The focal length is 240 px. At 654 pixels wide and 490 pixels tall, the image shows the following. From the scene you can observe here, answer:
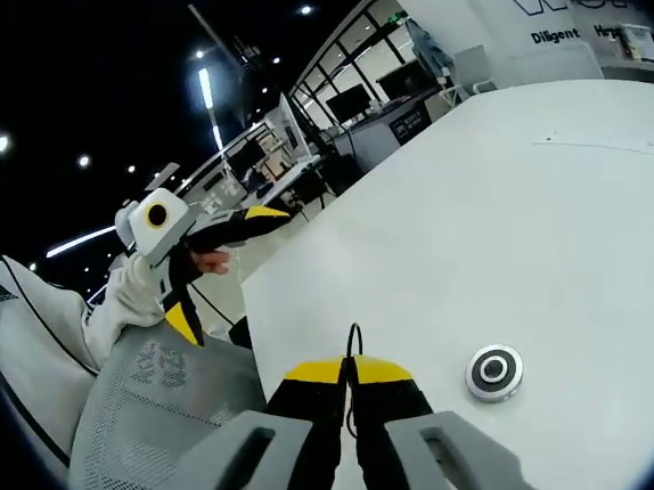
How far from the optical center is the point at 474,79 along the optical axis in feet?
4.81

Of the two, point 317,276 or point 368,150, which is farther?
point 368,150

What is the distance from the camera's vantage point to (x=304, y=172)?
2.352 feet

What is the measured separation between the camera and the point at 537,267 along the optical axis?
155 mm

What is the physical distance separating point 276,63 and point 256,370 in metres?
4.86

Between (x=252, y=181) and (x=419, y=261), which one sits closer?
(x=419, y=261)

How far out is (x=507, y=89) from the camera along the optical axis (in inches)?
23.53

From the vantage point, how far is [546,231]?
16.9 centimetres

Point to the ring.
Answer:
[354, 337]

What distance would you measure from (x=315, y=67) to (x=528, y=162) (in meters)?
5.20

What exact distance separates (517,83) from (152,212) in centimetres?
236.1

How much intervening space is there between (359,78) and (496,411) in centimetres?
466.6

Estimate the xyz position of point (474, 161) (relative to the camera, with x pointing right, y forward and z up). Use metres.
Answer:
(0.267, 0.362, 0.154)

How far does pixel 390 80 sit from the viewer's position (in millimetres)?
2756

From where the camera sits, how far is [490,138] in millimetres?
389

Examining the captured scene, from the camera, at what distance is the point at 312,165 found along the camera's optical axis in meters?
0.71

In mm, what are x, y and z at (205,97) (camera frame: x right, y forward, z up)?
(-1788, 2679, 2102)

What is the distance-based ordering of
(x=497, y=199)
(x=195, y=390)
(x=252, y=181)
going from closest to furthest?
(x=195, y=390), (x=497, y=199), (x=252, y=181)
